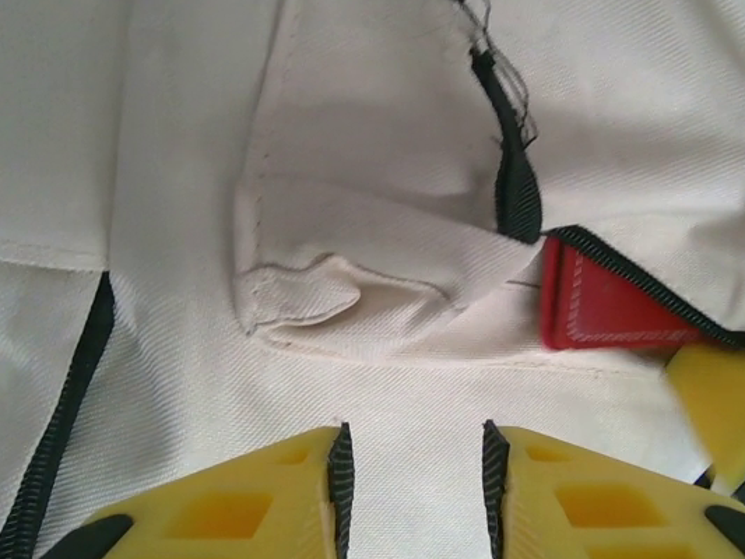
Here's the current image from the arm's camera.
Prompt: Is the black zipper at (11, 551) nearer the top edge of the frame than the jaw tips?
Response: no

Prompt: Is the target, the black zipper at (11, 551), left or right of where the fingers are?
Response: left

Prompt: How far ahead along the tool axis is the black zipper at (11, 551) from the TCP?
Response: approx. 1.1 cm

